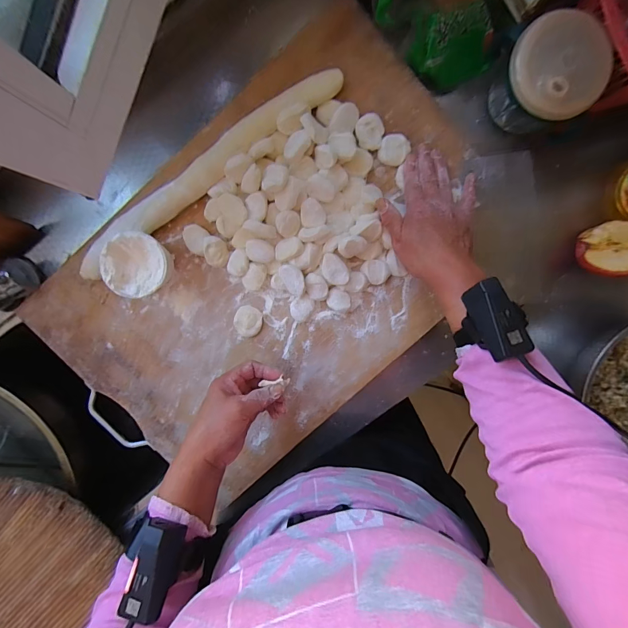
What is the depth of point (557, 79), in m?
0.355
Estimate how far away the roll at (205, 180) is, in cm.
42.7
